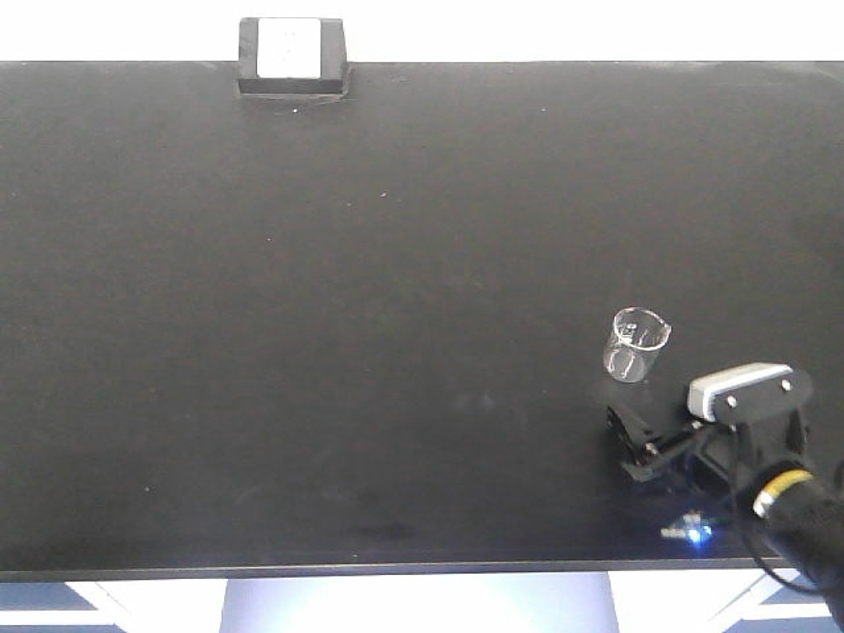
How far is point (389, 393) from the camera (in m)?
0.608
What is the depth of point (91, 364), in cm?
63.0
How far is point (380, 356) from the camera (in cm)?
63.7
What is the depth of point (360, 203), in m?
0.773
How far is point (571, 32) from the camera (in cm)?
96.7
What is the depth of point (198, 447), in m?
0.568
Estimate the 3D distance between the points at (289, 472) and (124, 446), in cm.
14.8
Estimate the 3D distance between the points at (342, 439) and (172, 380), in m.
0.178
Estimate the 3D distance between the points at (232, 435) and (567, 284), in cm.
37.2
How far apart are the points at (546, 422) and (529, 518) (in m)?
0.092
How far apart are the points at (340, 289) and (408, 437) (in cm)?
19.2
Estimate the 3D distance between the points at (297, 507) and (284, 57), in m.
0.652
